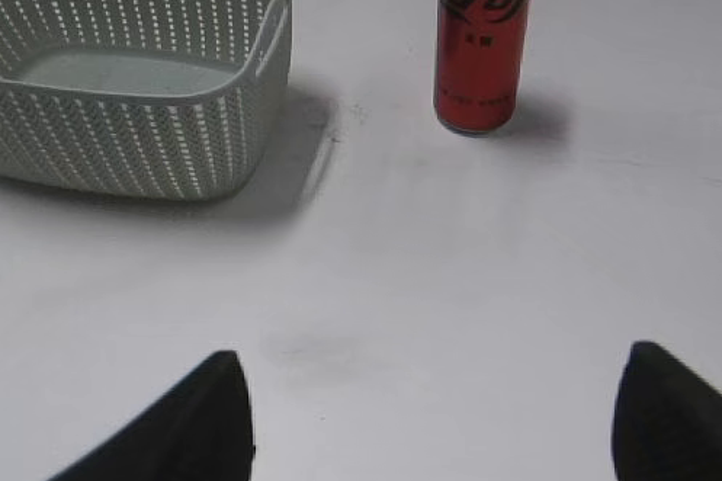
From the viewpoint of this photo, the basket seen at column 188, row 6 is 47.2 cm away.
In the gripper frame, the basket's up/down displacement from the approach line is 2.7 cm up.
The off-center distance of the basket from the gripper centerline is 15.6 cm left.
